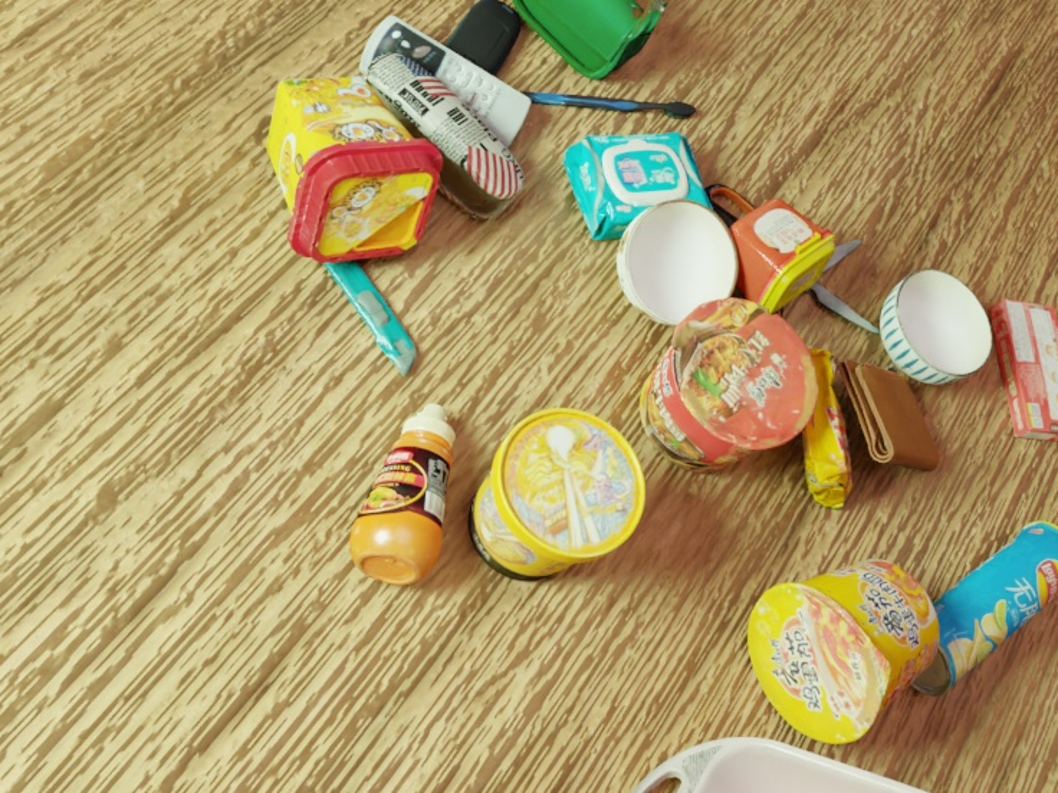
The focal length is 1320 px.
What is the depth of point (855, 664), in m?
1.048
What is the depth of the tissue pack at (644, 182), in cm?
123.3
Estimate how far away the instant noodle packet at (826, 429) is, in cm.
119.2
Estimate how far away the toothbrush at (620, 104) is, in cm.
127.9
